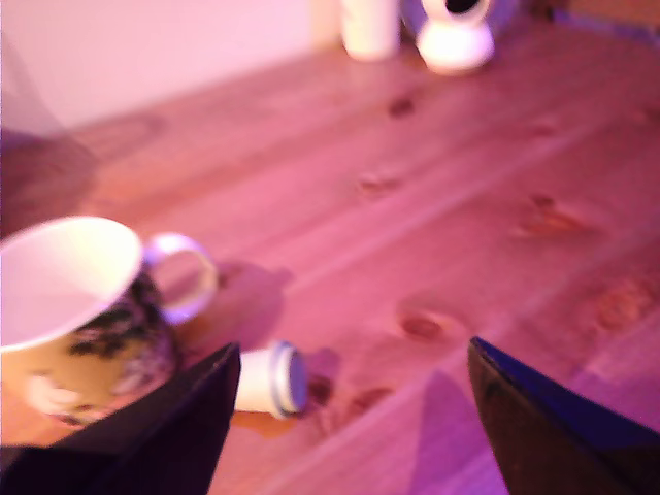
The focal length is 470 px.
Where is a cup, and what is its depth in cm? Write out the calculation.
Location: (273, 375)
Endpoints: (269, 413), (277, 341)
Span in pixels = sqrt((277 - 269)**2 + (413 - 341)**2) = 72 px
Actual span ~ 3.3 cm
Depth = focal length * actual span / span in pixels = 470 * 3.3 / 72 = 21.5 cm
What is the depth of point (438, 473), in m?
0.207
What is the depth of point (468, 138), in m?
0.417
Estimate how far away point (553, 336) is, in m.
0.254
